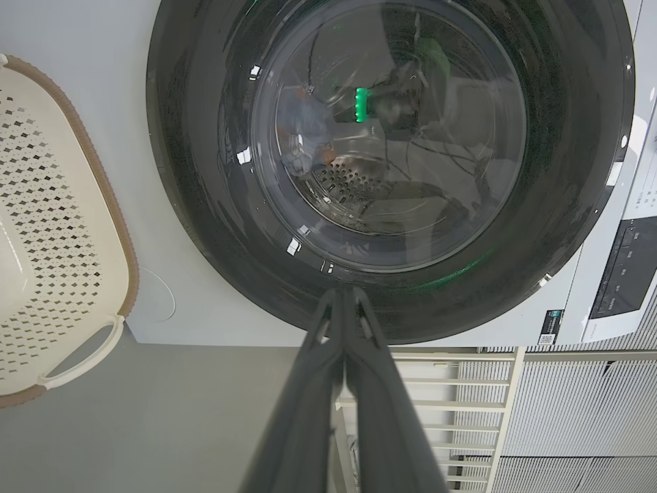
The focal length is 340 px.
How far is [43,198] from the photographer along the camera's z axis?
402 mm

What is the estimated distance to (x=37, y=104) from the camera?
0.341 meters

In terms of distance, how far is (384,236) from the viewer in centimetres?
41.7

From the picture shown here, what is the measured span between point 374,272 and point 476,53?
0.830ft

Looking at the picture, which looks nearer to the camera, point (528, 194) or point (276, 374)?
point (528, 194)

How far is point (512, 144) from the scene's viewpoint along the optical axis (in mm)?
324

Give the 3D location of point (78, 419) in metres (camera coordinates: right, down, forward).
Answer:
(-0.352, 0.244, 0.485)

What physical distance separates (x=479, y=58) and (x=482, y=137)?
0.078 metres

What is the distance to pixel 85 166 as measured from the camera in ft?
1.255

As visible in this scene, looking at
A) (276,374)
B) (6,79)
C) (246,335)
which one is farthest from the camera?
(276,374)

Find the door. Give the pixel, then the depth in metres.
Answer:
[190,171], 0.352 metres

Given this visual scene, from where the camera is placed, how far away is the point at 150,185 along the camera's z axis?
0.417 metres

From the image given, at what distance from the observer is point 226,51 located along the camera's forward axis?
30.2 centimetres

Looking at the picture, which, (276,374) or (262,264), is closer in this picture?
(262,264)

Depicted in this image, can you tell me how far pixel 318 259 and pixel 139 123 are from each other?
0.254 metres

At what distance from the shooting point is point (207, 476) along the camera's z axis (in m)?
0.786

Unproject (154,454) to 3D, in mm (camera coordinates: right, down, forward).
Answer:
(-318, 380, 627)

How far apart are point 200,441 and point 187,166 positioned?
686 millimetres
